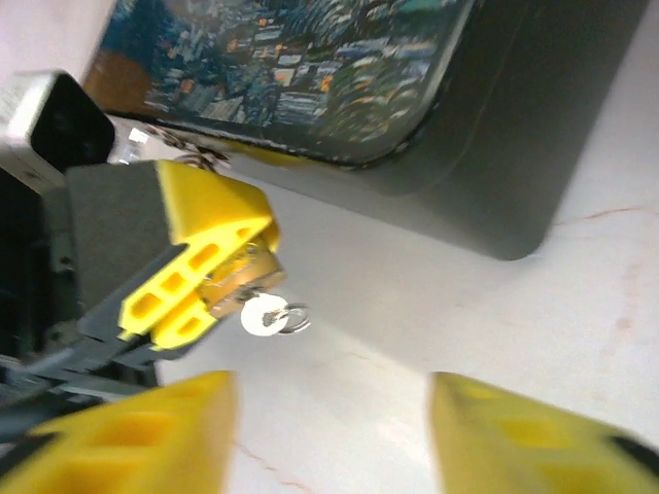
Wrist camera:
**Hey, is the key at pixel (262, 314) within 10 centimetres of your fingertips right now? Reply YES or NO.**
YES

**how far sideways is the brass padlock at pixel (239, 276) from the tool tip
Don't use digits.**
left by three centimetres

**tcp to the brass padlock at pixel (239, 276) along the approach axis, how far
Don't use digits.**
five centimetres

